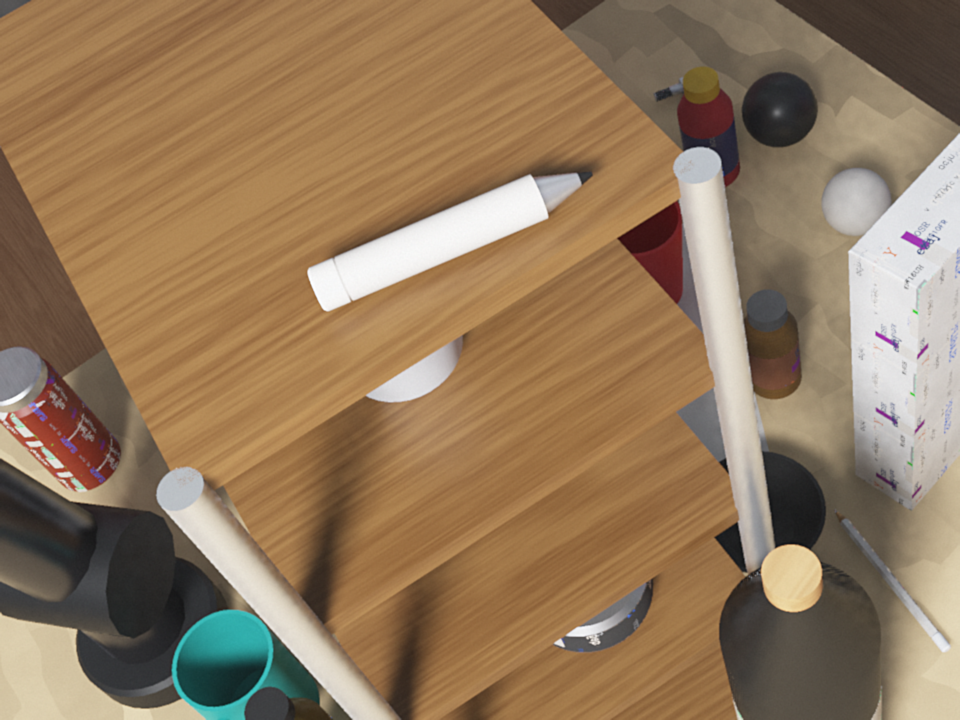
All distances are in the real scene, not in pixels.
Prompt: distance between the point at (738, 196) and the point at (397, 225)? Tell me briefly.
Response: The distance is about 29 inches.

Prompt: In three-dimensional space, how far apart are the ball at (779, 109) and the bottle at (772, 345)? Tell me briefly.
Response: Estimated: 10 inches.

Prompt: From the camera's point of view, is the ball at (779, 109) or the point at (397, 225) farther away? Tell me briefly.
Response: Looks like the ball at (779, 109).

Prompt: Need depth of the point at (738, 196) from the camera. Tell me briefly.
Response: Estimated at 49 inches.

Prompt: distance camera the point at (10, 336)
Tell me briefly.
Response: 96 inches or so.

Prompt: Is the bottle at (772, 345) more than 20 inches from where the picture was taken?
Response: yep

Prompt: How far does the camera sit from the point at (905, 409)? Tell me briefly.
Response: Approximately 37 inches.

Prompt: Nearer to camera: the point at (170, 401), or the point at (775, 93)? Tell me briefly.
Response: The point at (170, 401), it seems.

